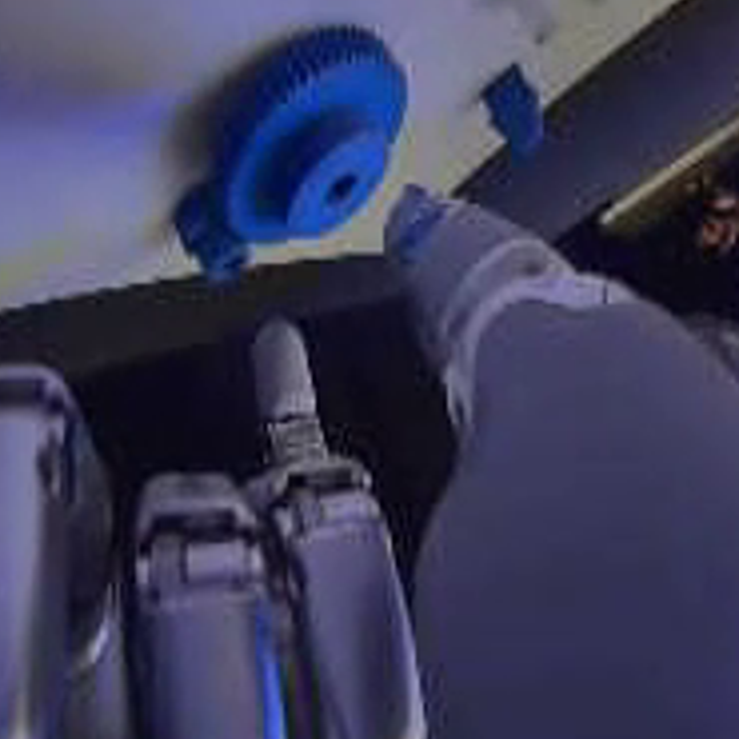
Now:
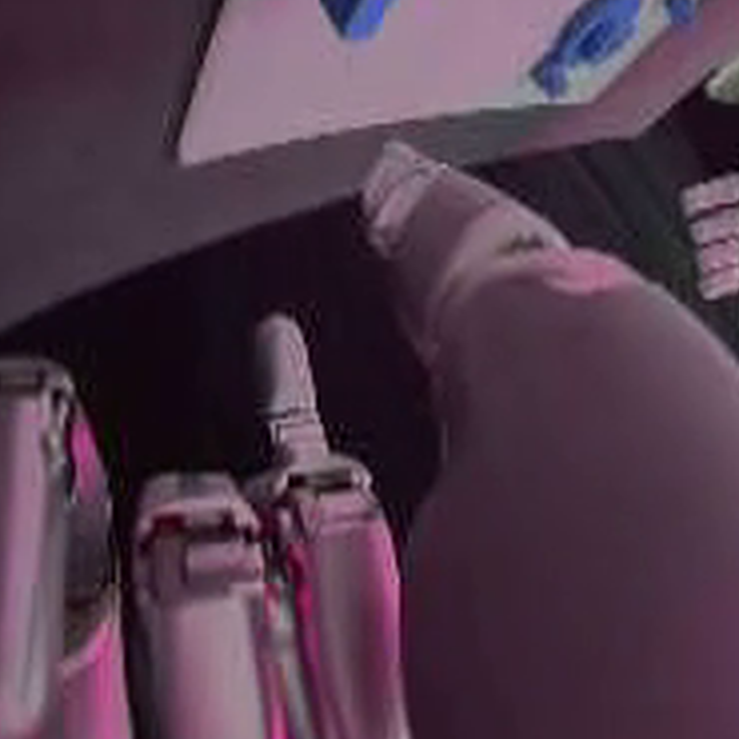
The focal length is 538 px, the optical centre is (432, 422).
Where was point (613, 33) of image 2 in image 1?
[324, 145]
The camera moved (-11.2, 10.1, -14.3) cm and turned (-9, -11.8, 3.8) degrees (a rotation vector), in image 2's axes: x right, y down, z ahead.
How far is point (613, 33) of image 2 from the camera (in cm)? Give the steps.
Match in image 1: (324, 145)
Lens distortion: too large to triangulate
Depth ≈ 27.4 cm
